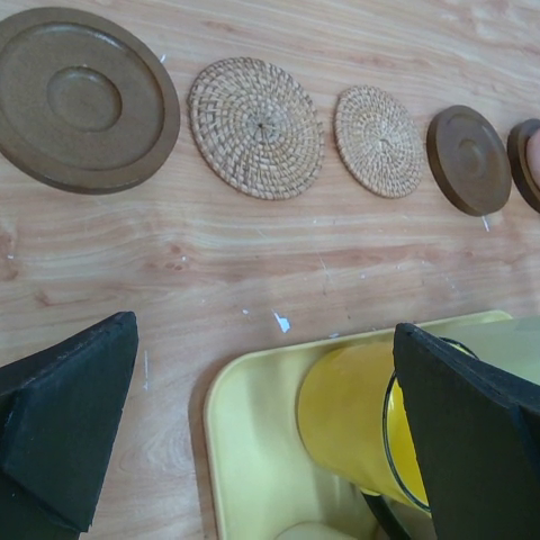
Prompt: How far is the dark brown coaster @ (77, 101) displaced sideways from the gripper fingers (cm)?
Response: left: 11.0cm

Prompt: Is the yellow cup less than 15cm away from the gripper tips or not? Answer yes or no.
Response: yes

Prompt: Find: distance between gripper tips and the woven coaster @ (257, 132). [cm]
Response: 19.5cm

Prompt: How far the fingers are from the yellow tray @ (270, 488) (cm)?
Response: 15.7cm

